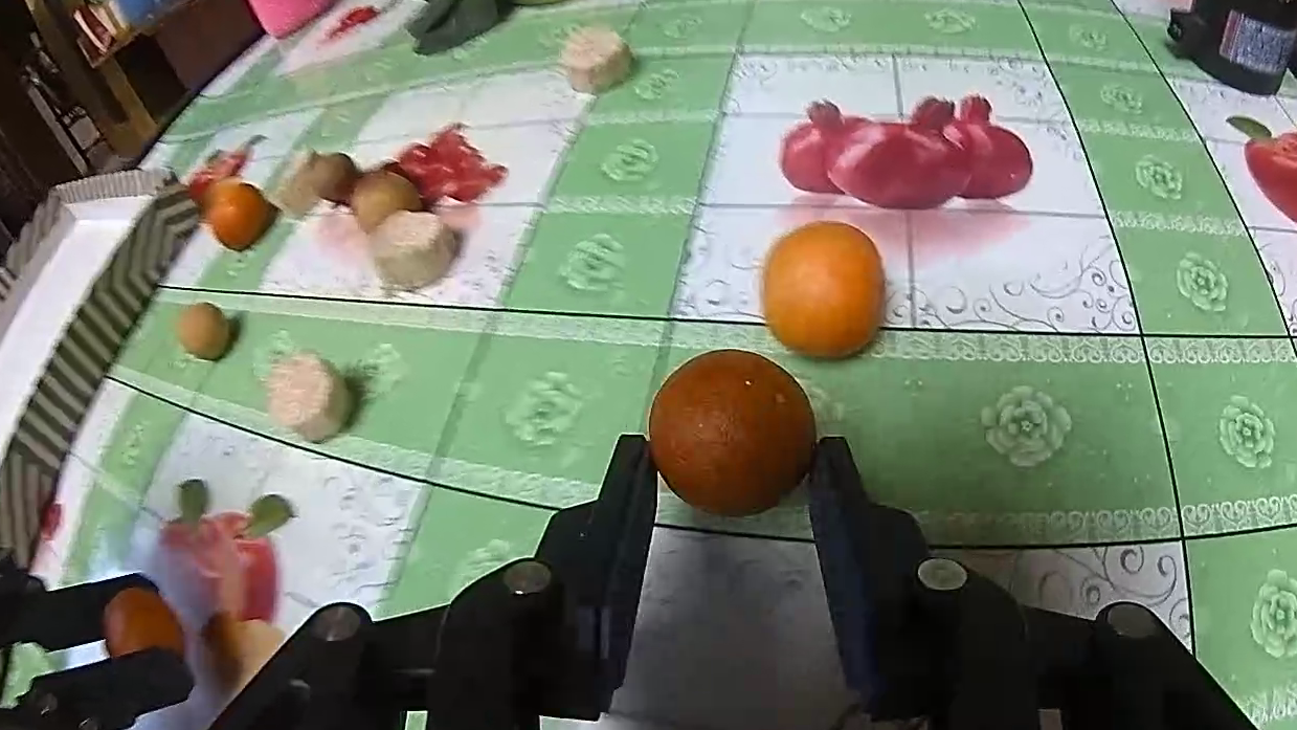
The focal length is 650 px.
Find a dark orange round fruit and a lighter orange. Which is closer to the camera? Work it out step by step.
Dark orange round fruit: pixel (733, 434), depth ≈ 10.7 cm
Lighter orange: pixel (824, 287), depth ≈ 14.9 cm
Comparison: 10.7 < 14.9
Closer to the camera: dark orange round fruit
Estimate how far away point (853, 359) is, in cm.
16.8
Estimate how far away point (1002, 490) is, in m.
0.138
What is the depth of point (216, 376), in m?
0.200
